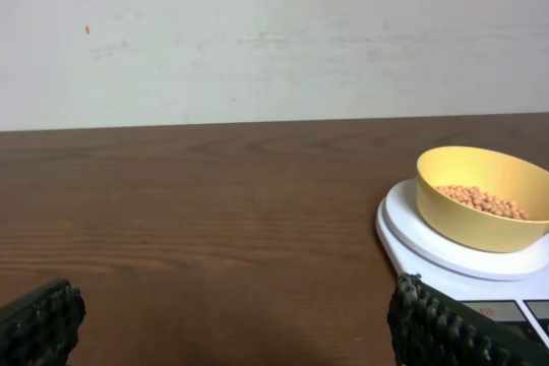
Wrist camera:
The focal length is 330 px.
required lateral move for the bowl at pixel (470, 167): right
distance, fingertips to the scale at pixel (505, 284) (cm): 27.9
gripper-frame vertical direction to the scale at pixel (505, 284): down
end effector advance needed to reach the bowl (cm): 23.9
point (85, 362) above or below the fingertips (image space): below
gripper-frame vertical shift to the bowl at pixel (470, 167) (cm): 6.1 down
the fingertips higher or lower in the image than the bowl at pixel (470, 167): lower
